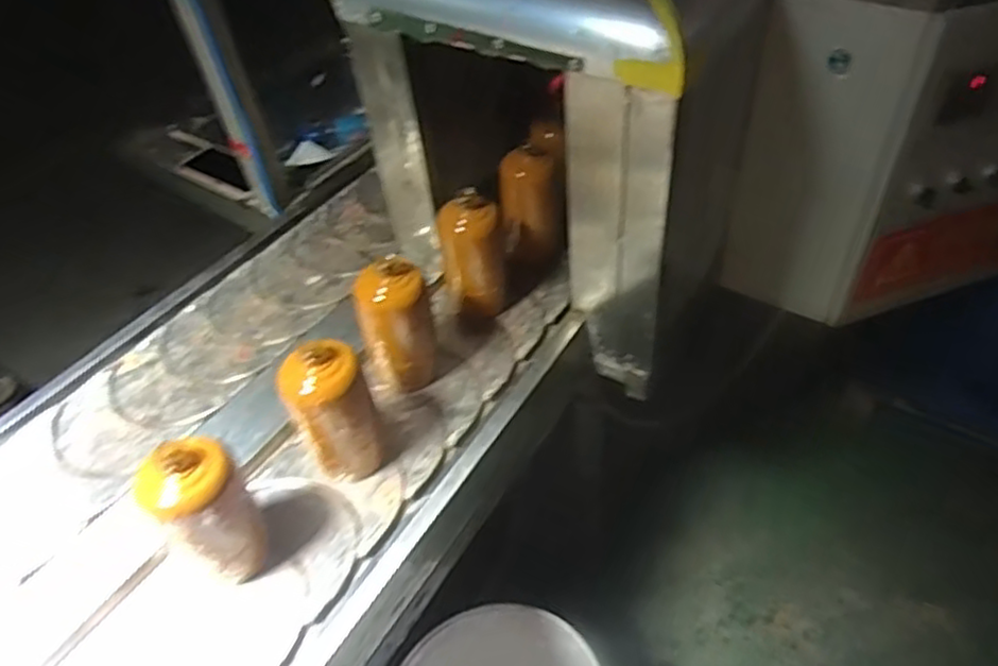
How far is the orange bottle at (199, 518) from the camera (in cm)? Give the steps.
Edges: (157, 446), (261, 570)
Real size ≈ 15.6 cm
Size in the image = sqrt((261 - 157)^2 + (570 - 446)^2) = 162 px
Focal length ≈ 720 px
Distance from the camera = focal length * real size / size in the image = 720 * 15.6 / 162 = 69.3 cm
